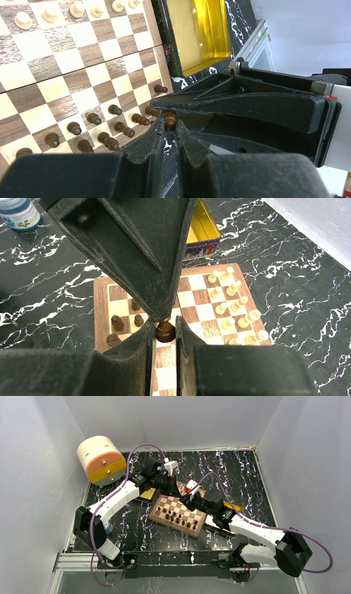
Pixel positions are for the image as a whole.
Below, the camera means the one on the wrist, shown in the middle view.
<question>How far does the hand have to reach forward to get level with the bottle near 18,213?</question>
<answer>The axial distance from the jaws to the bottle near 18,213 is 272mm.</answer>
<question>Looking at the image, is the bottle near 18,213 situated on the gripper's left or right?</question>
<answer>Horizontally, the bottle near 18,213 is offset from the gripper to the left.</answer>
